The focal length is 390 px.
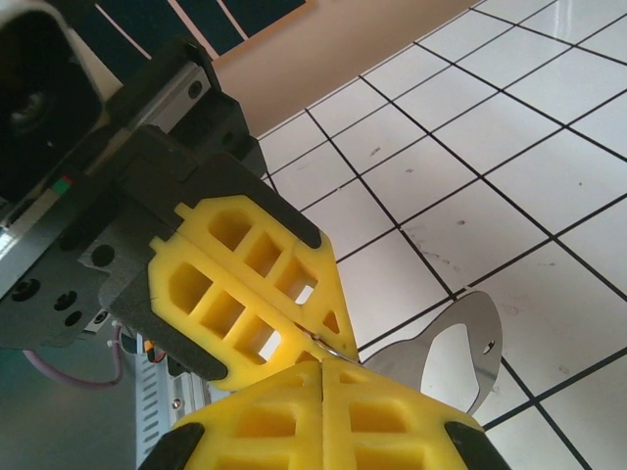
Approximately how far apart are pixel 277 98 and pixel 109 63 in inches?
10.14

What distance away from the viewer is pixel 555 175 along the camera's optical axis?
14.44 inches

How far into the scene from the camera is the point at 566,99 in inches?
16.37

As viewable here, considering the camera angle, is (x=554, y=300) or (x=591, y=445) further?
(x=554, y=300)

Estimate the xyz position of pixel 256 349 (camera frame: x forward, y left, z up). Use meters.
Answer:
(0.110, 0.016, -0.031)

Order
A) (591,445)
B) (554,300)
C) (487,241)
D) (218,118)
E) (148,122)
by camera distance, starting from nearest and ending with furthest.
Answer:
(148,122) → (218,118) → (591,445) → (554,300) → (487,241)

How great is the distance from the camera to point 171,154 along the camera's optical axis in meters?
0.103

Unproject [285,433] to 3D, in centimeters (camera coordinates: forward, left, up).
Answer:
(7.3, 0.5, -3.7)

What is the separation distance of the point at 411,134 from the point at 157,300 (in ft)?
1.452

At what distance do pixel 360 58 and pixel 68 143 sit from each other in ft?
2.069

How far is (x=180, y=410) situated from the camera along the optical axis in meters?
0.378

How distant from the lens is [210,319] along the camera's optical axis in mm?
102

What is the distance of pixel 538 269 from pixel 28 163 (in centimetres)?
34.7

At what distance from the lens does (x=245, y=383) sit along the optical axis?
0.100 metres

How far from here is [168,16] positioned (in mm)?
541

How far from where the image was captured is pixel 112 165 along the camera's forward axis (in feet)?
0.334

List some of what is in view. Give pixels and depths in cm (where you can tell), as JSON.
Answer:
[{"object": "flat steel tag", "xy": [456, 353], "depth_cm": 30.8}, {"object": "ring", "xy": [400, 363]}]

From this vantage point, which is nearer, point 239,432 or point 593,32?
point 239,432
